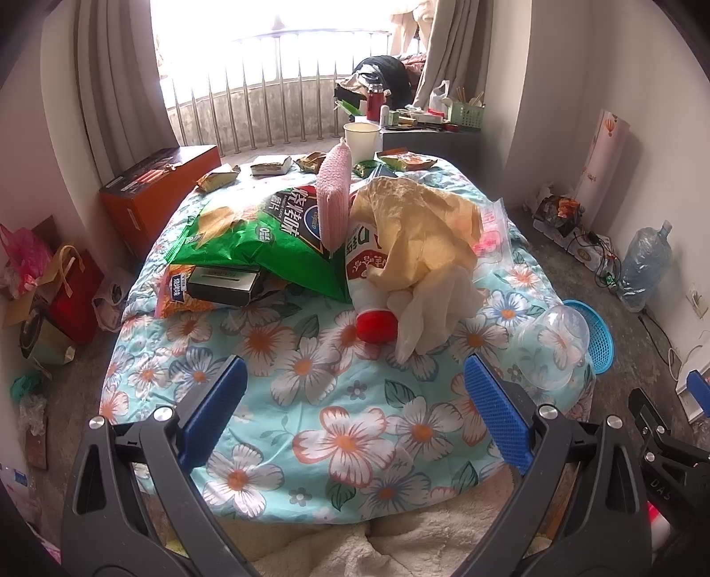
> Estimate depth: the point at <438, 150>. I need it in mm. Answer in a sentence.
The point at <438, 150> is at a depth of 1156mm.
> If you measured straight from the point at <144, 211> to the point at <277, 425> with a ruler, what would you get? I need it in mm. Answer in a sentence.
The distance of the point at <144, 211> from the point at <277, 425> is about 948mm.
> Estimate how far from the lens the point at <144, 211> is. I need it in mm. Answer in a sentence.
The depth at the point at <144, 211> is 729mm.
> In this image, which is closer: the point at <486, 89> or the point at <277, 425>? Answer in a sentence.
Between the point at <277, 425> and the point at <486, 89>, the nearer to the camera turns out to be the point at <277, 425>.
